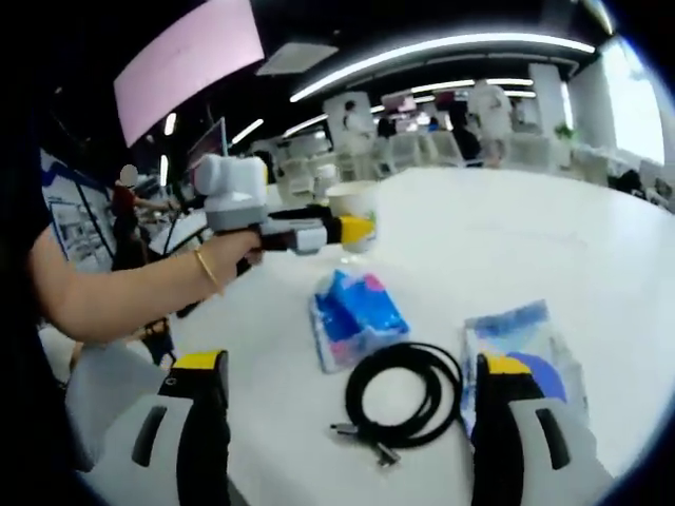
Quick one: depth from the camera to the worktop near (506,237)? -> About 35 cm.
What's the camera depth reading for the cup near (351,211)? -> About 25 cm.
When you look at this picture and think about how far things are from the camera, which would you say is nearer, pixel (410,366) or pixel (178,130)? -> Pixel (410,366).
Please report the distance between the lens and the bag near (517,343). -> About 17 cm.
